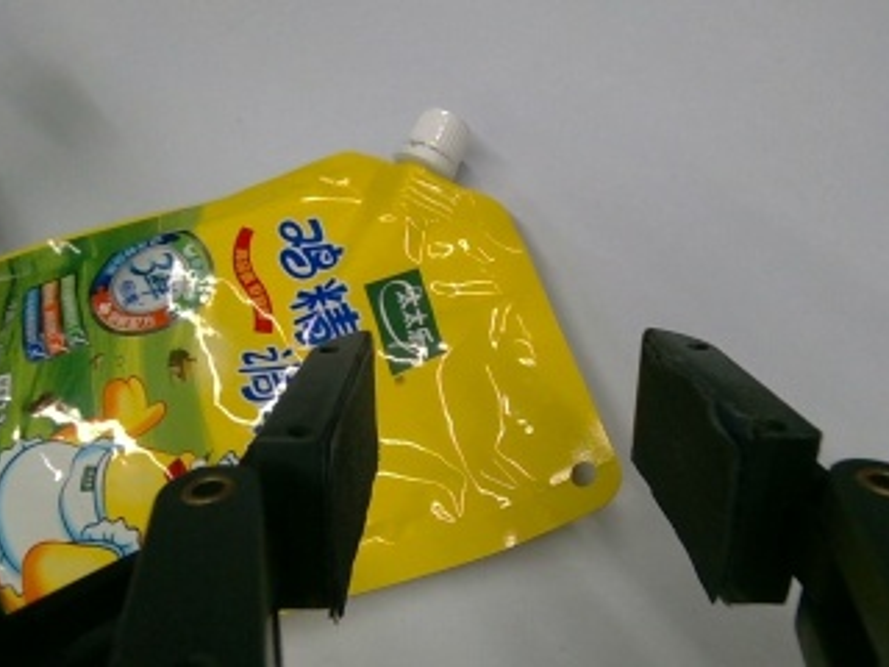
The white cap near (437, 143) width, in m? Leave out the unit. 0.019
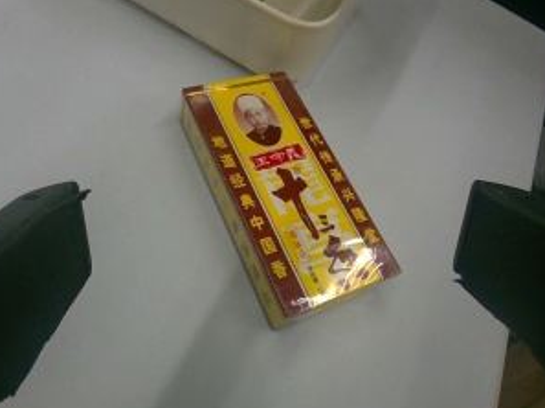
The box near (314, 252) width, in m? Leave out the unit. 0.061
